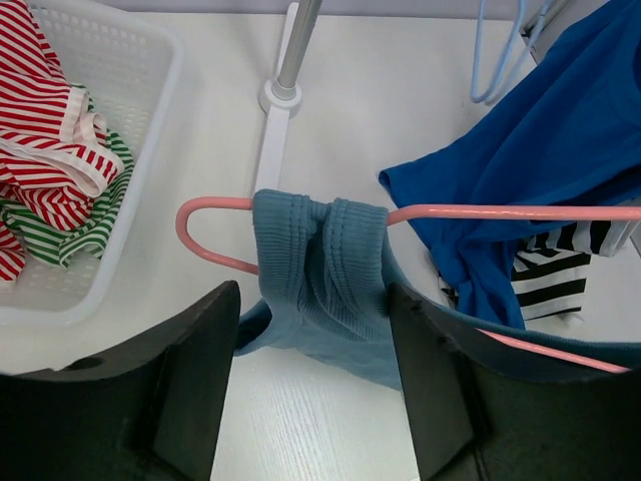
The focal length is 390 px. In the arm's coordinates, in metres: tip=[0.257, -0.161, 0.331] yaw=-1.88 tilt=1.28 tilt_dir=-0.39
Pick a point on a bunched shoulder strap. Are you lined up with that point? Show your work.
Bunched shoulder strap: at (321, 272)
Spot straight below the gripper: (310, 301)
Offset right in the picture ≈ 0.001 m
Offset up in the picture ≈ 0.008 m
Picture right, in the arm's axes = (cos(yaw), sin(yaw)) = (cos(-1.88), sin(-1.88)) = (-0.304, -0.953)
Picture up, in the arm's axes = (-sin(yaw), cos(yaw)) = (0.953, -0.304)
Move = offset right · picture right + offset up · picture up = 0.001 · (-0.304, -0.953) + 0.008 · (0.953, -0.304) = (0.007, -0.003) m
Goal = tip + move = (0.257, -0.161) + (0.007, -0.003) = (0.264, -0.164) m
Distance to move = √(0.007² + (-0.003)²) = 0.008 m
Lined up (within 0.02 m)? 0.008 < 0.02, so yes
